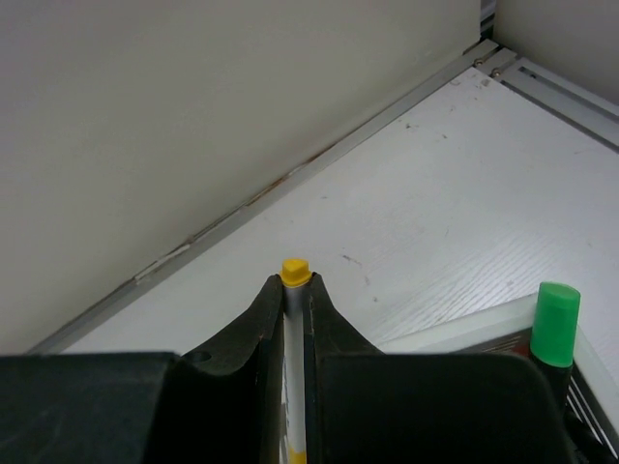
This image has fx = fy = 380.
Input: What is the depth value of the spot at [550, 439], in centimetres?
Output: 2.9
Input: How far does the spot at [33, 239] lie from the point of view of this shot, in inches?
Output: 14.9
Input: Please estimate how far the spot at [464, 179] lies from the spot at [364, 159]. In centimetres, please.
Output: 11.4
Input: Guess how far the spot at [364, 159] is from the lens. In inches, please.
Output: 17.5
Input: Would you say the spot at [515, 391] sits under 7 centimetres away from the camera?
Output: Yes.
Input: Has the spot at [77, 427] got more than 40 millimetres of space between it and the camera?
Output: No.
